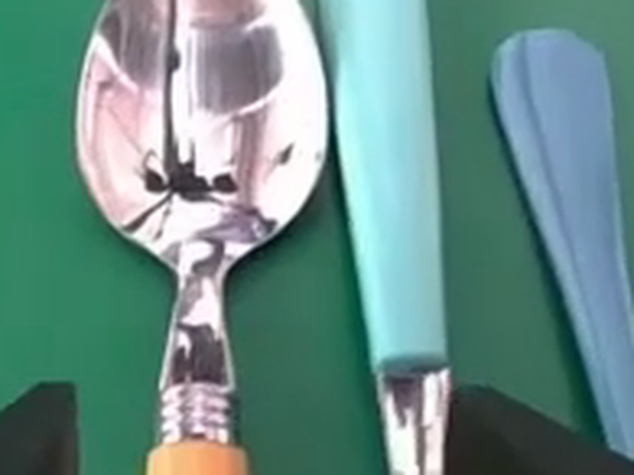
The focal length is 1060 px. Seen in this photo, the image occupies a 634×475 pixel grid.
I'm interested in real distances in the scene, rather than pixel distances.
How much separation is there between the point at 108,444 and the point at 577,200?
0.271 ft

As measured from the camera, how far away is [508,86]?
0.624 feet

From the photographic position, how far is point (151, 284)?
164mm

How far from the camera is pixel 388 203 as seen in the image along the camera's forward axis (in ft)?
0.54

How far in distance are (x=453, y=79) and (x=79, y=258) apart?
7.5cm

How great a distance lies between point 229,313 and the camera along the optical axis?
0.525ft

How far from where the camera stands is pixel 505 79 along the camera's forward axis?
191 millimetres

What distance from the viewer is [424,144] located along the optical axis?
17.2cm

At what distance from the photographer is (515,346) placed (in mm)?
161

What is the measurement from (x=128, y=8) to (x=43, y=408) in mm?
95

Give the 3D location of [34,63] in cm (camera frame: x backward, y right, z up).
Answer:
(-19.3, -5.3, 3.3)

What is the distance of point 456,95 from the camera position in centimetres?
19.3

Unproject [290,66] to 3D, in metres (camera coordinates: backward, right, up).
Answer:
(-0.173, -0.005, 0.028)

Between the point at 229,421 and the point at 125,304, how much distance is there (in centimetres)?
3.1

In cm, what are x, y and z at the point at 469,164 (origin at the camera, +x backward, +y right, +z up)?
(-18.3, 2.5, 1.2)

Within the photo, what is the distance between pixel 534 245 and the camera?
0.566ft
